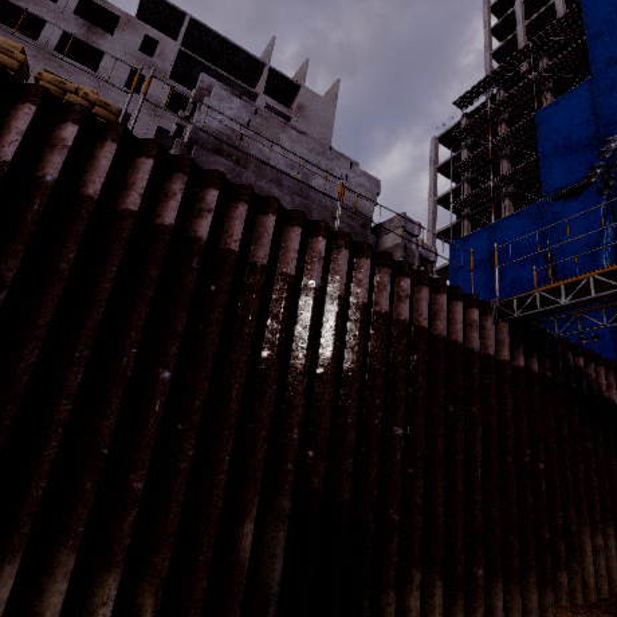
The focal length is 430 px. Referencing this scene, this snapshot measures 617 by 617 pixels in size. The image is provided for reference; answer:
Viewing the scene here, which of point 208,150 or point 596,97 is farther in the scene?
point 596,97

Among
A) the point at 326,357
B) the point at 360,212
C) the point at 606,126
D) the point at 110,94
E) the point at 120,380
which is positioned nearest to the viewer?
the point at 120,380

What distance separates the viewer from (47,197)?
5.18m

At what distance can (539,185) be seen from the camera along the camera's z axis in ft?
111

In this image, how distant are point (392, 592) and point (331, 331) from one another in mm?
3963

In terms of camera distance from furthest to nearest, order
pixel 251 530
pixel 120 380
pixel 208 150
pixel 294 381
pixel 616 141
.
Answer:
pixel 616 141 → pixel 208 150 → pixel 294 381 → pixel 251 530 → pixel 120 380

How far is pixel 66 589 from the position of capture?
434 centimetres

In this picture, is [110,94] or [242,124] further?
[110,94]

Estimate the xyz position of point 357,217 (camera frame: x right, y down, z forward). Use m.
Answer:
(1.01, -1.92, 9.03)

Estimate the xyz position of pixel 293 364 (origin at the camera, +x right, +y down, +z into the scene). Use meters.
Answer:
(-0.25, 0.84, 6.59)

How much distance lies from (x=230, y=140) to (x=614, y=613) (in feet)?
37.8

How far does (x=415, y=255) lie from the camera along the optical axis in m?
9.42

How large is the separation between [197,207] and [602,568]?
11.0 metres

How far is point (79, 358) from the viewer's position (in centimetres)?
493

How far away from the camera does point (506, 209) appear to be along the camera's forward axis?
3478 centimetres

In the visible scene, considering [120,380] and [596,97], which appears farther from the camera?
[596,97]

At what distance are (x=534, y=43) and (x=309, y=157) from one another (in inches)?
1512

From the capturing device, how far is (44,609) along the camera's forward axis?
423 cm

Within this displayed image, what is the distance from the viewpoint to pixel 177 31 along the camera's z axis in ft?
128

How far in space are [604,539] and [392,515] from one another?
6407mm

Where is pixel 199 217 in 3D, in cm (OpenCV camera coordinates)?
(-163, -135, 630)

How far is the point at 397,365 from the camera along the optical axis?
7675mm

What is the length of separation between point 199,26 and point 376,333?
1645 inches
